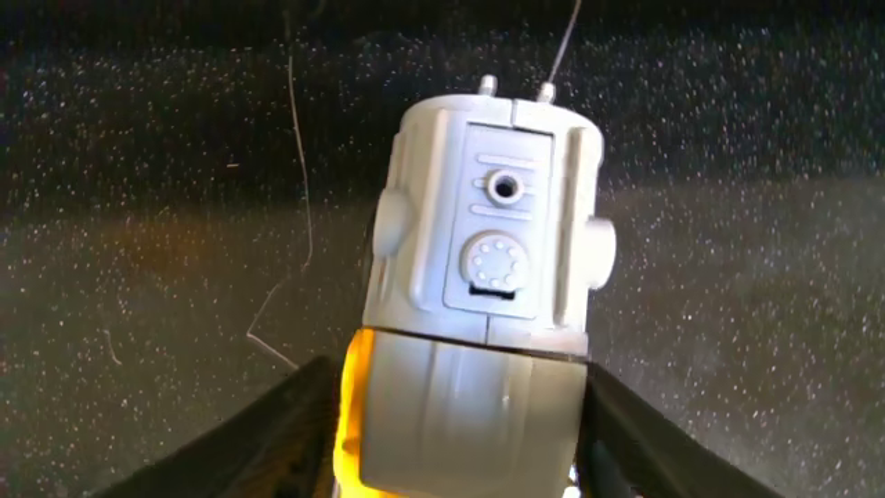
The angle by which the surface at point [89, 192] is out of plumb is 90 deg.
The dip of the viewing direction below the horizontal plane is 78 deg.
